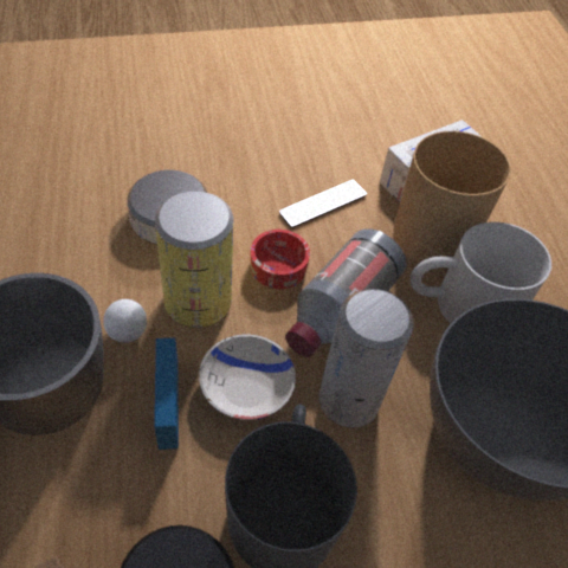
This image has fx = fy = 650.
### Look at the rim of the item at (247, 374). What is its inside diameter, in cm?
7.9

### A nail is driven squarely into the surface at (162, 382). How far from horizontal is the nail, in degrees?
89

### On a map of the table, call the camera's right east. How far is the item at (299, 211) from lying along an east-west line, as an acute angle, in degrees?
33

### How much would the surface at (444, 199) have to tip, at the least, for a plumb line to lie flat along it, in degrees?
1

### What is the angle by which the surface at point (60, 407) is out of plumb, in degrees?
6

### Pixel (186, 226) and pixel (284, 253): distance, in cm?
16.7

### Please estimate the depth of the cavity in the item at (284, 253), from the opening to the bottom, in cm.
2.1

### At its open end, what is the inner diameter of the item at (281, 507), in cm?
8.9

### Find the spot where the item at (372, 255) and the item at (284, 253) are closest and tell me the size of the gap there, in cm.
1.9

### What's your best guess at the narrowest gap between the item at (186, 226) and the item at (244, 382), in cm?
2.9

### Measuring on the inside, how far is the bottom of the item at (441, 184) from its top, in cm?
10.3

